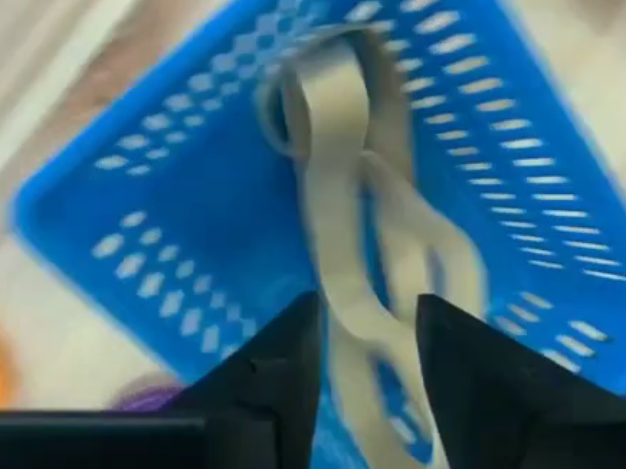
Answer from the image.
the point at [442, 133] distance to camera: 0.157m
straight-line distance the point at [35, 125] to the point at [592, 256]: 0.177m
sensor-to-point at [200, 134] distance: 0.148m
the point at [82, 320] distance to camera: 0.157m
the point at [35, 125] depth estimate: 0.143m
